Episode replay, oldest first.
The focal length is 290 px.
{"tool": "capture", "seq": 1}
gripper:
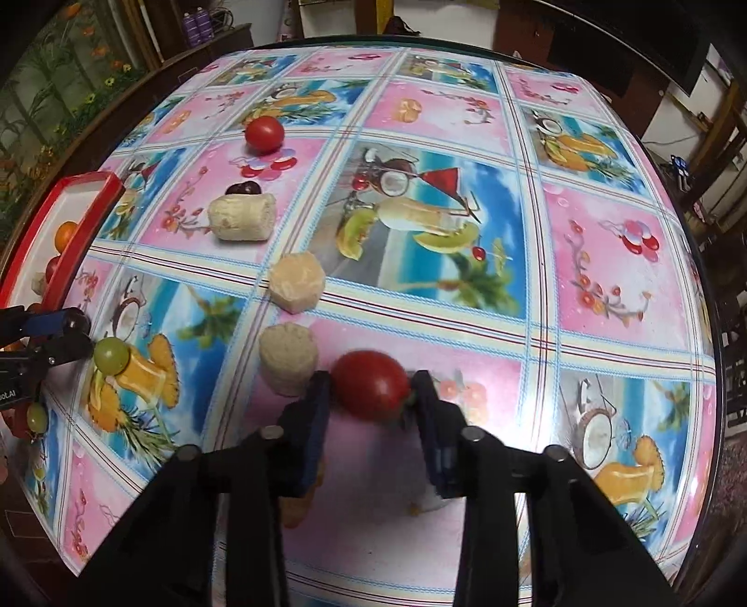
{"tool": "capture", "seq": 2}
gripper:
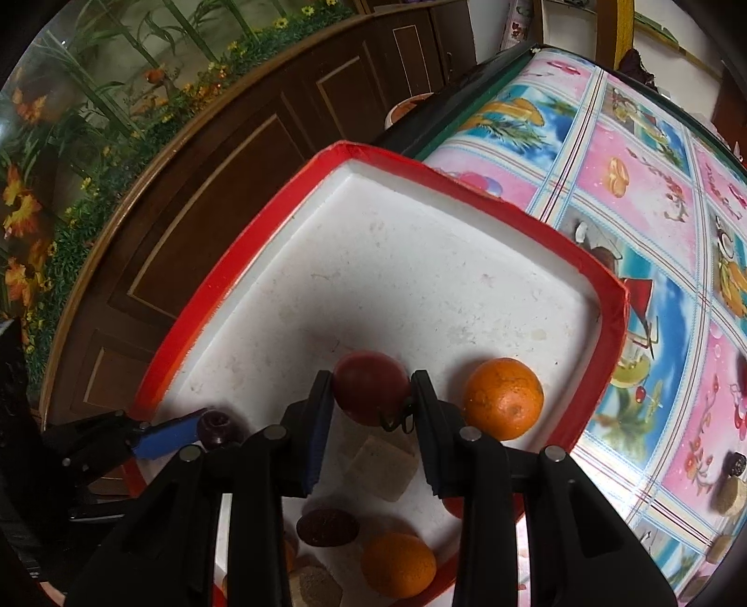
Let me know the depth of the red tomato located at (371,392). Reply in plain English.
I'd estimate 10.5 cm.
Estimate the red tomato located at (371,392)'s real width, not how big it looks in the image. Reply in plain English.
It's about 3.1 cm across.
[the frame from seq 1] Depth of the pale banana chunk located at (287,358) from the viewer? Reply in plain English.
10.9 cm or so.
